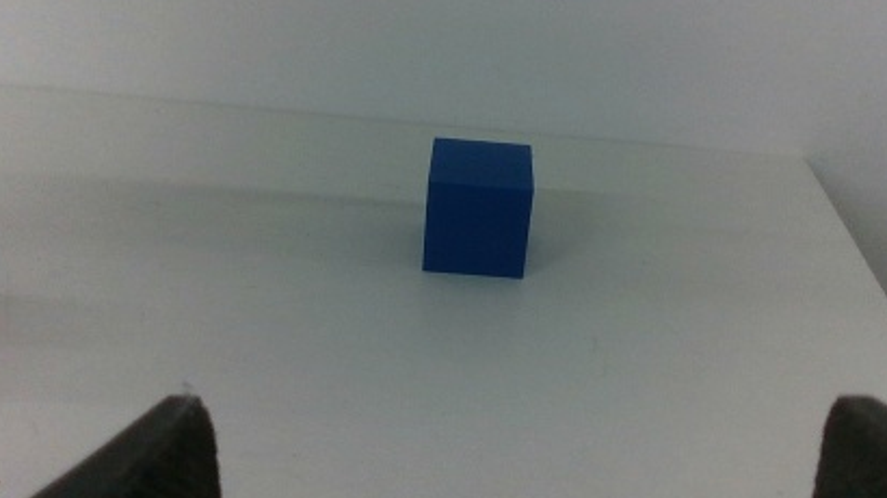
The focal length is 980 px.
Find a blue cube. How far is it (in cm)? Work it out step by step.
Pixel: (481, 169)
Edge pixels: (473, 274), (484, 143)
Apparent span = sqrt((484 - 473)^2 + (274 - 143)^2) = 131 px
Physical span: about 6.8 cm
Depth = focal length * physical span / apparent span = 980 * 6.8 / 131 = 50.9 cm
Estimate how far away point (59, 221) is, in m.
0.504
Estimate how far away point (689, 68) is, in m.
0.625
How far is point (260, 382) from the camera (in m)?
0.404
